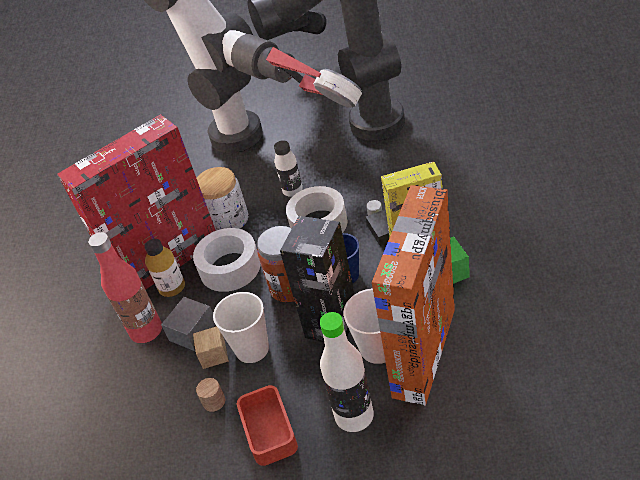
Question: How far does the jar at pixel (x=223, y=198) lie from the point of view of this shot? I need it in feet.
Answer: Around 4.7 feet

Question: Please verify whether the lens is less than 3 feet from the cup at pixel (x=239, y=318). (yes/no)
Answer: No

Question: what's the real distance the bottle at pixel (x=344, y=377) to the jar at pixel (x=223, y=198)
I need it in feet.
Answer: Around 1.7 feet

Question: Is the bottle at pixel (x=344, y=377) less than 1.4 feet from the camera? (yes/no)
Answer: No

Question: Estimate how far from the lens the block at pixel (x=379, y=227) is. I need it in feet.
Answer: Around 4.6 feet

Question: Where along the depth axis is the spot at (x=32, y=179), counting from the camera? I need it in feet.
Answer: Around 5.7 feet

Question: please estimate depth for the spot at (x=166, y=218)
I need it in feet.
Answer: Around 4.5 feet

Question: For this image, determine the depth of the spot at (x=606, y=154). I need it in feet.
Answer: Around 4.8 feet

